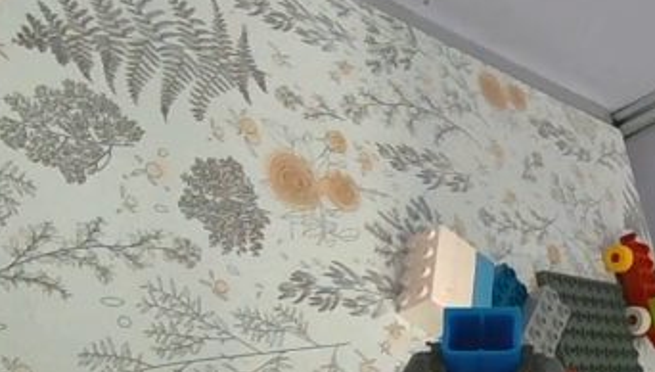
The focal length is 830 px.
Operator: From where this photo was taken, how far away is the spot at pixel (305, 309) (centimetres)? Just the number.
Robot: 50.5
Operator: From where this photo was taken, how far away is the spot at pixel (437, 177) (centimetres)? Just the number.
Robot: 65.0
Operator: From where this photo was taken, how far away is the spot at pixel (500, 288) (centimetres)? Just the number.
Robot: 60.9
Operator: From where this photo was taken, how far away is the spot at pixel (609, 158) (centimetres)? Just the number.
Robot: 88.7
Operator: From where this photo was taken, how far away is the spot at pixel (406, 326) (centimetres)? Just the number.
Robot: 55.6
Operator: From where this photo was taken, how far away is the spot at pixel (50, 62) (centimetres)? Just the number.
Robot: 46.7
